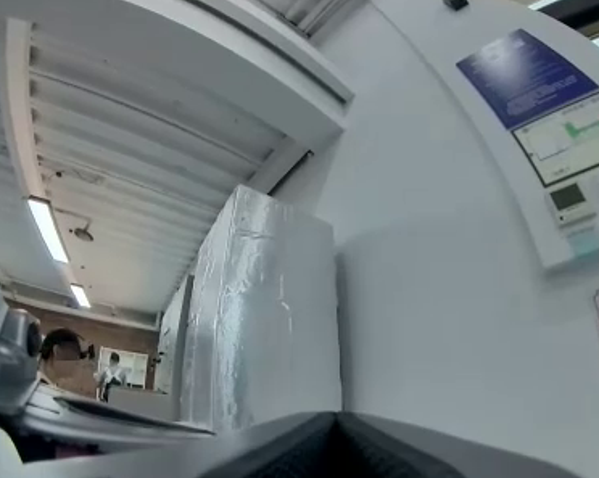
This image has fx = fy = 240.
what is distance of the spot at pixel (x=284, y=346) to the camera
(1) 0.55 metres (2) 1.01 metres

1

what is distance of the spot at pixel (x=274, y=230) to the camera
(1) 0.33 metres (2) 0.71 metres

2

what is distance of the spot at pixel (x=319, y=177) to the camera
(1) 1.31 metres (2) 2.16 metres (3) 3.56 metres (4) 5.88 metres

1

what is distance of the spot at pixel (x=350, y=100) to the camera
(1) 1.40 metres (2) 0.32 metres (3) 0.67 metres

1

what is distance of the spot at pixel (x=263, y=123) to the camera
(1) 3.00 metres (2) 1.59 metres (3) 0.84 metres

2

what is distance of the spot at pixel (x=253, y=325) to the camera
(1) 0.26 metres (2) 0.53 metres

2

How far away from the viewer does the spot at pixel (x=147, y=316) sit?
(1) 2.79 metres (2) 4.84 metres (3) 1.61 metres

2

Tell me the distance between the spot at pixel (x=253, y=325) and the spot at pixel (x=274, y=230).
(1) 0.28 metres (2) 0.15 metres (3) 0.08 metres

1

